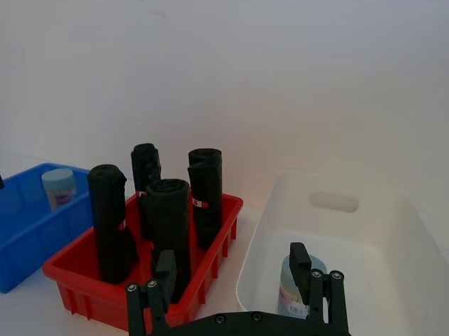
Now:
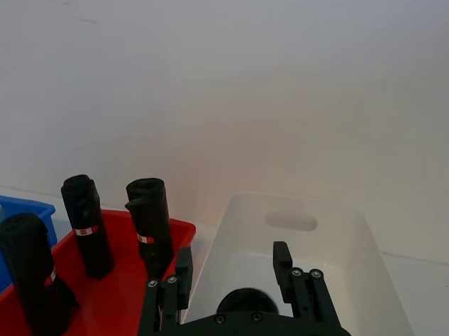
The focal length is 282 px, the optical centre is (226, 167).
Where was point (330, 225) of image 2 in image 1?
[372, 207]
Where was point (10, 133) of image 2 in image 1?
[79, 115]
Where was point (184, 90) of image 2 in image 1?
[239, 76]
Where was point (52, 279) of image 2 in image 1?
[123, 226]
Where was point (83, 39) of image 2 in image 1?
[152, 30]
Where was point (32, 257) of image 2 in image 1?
[113, 201]
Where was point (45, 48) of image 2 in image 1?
[119, 39]
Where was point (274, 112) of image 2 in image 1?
[323, 98]
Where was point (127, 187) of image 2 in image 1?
[189, 153]
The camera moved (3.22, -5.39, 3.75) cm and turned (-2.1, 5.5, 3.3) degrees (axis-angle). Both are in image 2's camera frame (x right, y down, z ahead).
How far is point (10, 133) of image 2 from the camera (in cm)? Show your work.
Same point in image 1: (79, 115)
Lens distortion: small
With the camera's turn undone = (79, 115) rotated by (2.1, -5.5, -3.3) degrees = (38, 111)
Shift in x = 38 - 10 = 28 px
Pixels from centre = 38 - 226 = -188 px
Depth = (focal length * move right - pixels from centre * move ahead) / shift = (282 * 3.22 - (-188) * 3.75) / 28 = (908.04 - (-705)) / 28 = 1613.04 / 28 = 57.6 cm
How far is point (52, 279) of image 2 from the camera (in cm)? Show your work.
Same point in image 1: (123, 226)
Lens distortion: small
With the camera's turn undone = (123, 226) rotated by (2.1, -5.5, -3.3) degrees = (95, 224)
Shift in y = 224 - 279 = -55 px
Pixels from centre = 224 - 167 = 57 px
Depth = (focal length * move down - pixels from centre * move ahead) / shift = (282 * (-5.39) - 57 * 3.75) / (-55) = (-1519.98 - 213.75) / (-55) = -1733.73 / (-55) = 31.5 cm
